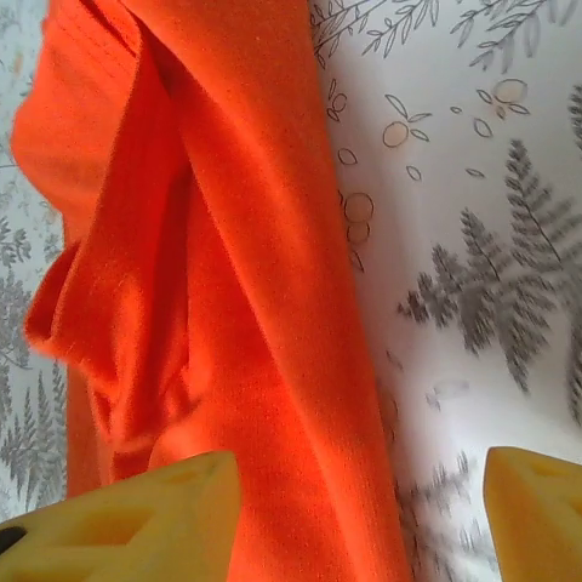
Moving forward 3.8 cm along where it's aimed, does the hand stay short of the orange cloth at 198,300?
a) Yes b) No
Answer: a)
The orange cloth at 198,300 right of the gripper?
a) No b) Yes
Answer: a)
